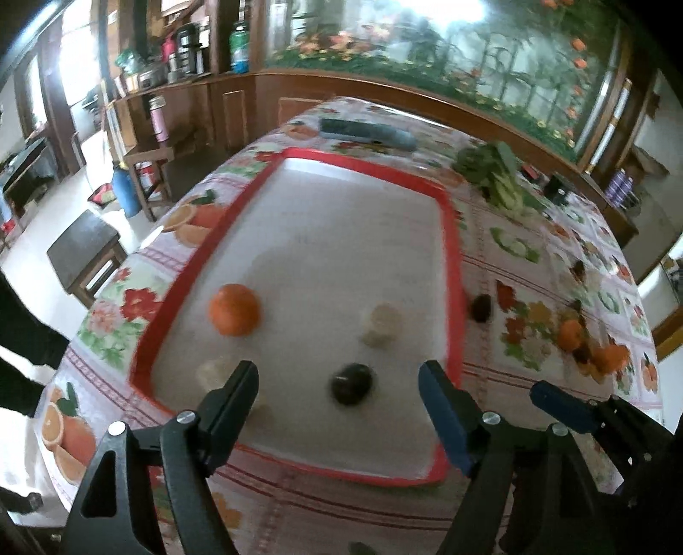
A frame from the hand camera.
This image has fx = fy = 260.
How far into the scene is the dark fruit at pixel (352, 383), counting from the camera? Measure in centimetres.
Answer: 14.5 centimetres or so.
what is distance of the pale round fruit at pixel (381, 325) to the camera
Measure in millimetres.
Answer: It's about 164 millimetres away.
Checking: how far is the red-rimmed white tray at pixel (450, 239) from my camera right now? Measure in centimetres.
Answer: Depth: 22.7 centimetres.
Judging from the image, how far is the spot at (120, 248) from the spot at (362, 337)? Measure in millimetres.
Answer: 824 millimetres or so.
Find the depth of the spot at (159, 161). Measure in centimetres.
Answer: 108.9 centimetres or so.
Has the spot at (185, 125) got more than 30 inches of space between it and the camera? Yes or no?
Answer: Yes.
